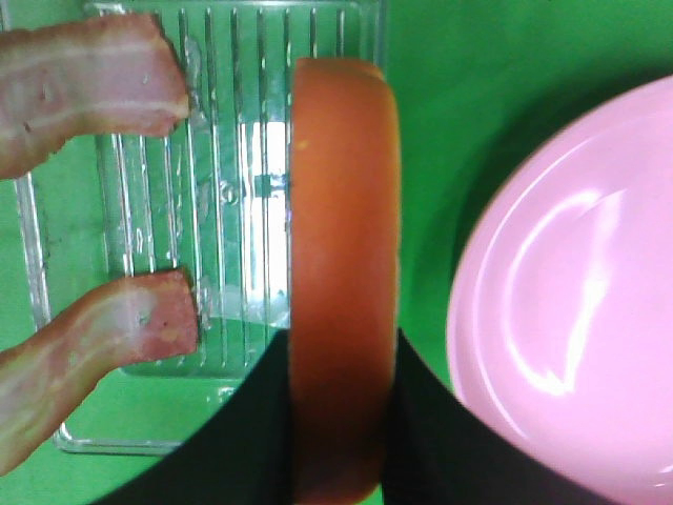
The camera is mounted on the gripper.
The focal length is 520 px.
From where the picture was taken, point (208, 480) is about 0.06 metres away.
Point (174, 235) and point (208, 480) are 0.19 metres apart.
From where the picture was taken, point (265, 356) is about 0.10 metres away.
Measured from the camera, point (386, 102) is 0.09 metres away.
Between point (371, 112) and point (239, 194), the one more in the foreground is point (371, 112).
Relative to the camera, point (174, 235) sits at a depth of 0.24 metres.
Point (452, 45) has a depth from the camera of 0.22 metres.
